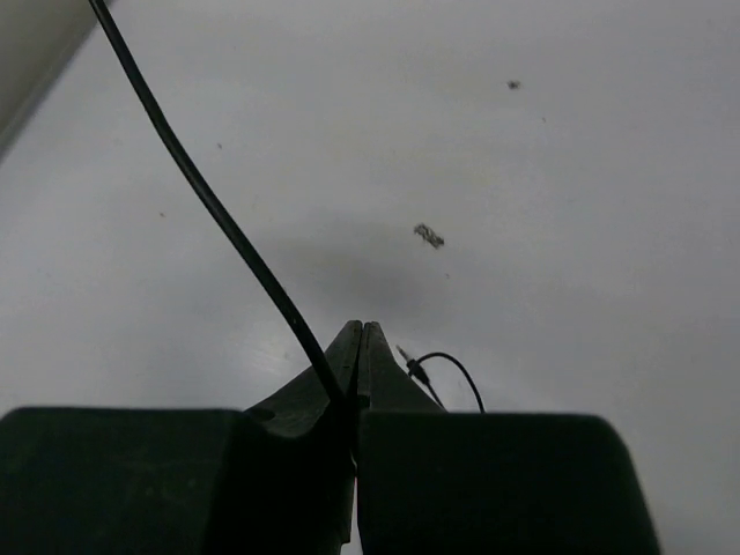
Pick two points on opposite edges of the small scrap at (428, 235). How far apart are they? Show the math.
Physical size: about 2.9 cm
Edges: (415, 225), (442, 245)
Size in pixels = sqrt((442 - 415)^2 + (245 - 225)^2) = 34 px
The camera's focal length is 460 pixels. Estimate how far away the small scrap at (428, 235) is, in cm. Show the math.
Depth = focal length * physical size / size in pixels = 460 * 2.9 / 34 = 39.2 cm
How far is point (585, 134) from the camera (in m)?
0.379
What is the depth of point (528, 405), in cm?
31.2
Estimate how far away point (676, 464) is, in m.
0.279
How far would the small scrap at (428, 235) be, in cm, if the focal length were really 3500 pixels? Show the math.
Depth = focal length * physical size / size in pixels = 3500 * 2.9 / 34 = 298.5 cm
